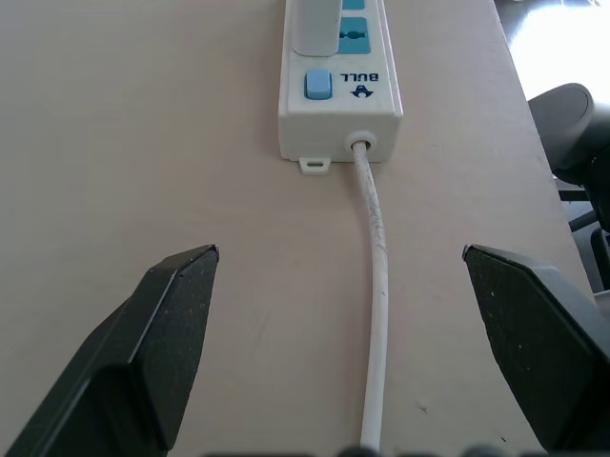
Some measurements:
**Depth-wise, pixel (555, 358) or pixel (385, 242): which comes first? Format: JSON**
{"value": "pixel (555, 358)"}

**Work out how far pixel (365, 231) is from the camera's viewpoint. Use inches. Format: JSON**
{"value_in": 7.0}

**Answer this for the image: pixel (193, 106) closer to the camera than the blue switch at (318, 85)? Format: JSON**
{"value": false}

